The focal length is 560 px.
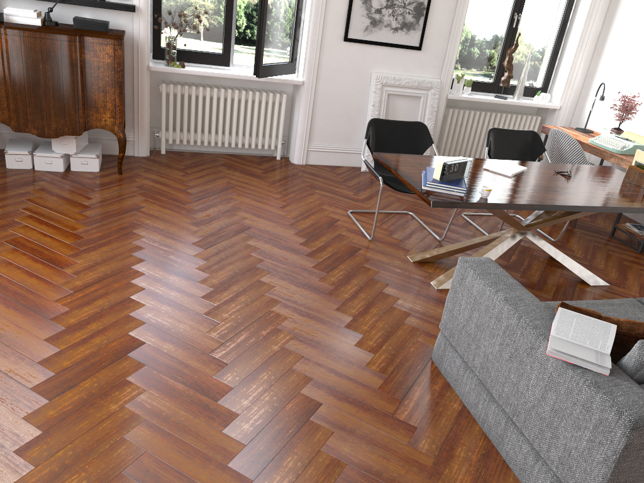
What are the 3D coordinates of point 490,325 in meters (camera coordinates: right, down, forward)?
(0.79, 0.34, 2.62)

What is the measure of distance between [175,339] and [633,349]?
7.08ft

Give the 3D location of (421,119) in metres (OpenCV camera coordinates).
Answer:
(1.13, -1.52, 6.31)

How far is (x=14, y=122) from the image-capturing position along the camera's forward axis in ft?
15.3

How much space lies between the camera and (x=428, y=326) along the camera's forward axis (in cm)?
347

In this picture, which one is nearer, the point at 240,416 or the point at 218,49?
the point at 240,416

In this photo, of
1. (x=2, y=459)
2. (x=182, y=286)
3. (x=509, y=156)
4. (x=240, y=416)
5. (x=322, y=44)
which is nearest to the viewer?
(x=2, y=459)

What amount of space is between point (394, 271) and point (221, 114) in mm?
2871

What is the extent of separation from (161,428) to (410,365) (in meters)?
1.37

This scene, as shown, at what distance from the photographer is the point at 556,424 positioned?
7.23ft

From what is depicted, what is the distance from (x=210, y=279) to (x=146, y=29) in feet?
9.57

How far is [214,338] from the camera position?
305 cm

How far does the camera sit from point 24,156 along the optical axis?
491cm

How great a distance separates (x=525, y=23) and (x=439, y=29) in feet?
4.19

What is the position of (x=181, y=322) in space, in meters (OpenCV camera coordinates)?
(-0.79, 0.39, 3.14)

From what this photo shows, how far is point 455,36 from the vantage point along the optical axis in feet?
19.8

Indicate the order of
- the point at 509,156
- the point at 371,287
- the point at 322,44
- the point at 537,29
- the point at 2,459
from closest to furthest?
the point at 2,459 → the point at 371,287 → the point at 509,156 → the point at 322,44 → the point at 537,29

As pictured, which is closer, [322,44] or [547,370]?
[547,370]

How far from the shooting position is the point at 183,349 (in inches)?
115

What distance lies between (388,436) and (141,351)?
1.32 metres

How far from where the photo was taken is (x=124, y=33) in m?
4.90

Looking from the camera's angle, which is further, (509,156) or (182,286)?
(509,156)

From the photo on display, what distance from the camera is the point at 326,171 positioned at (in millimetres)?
6128
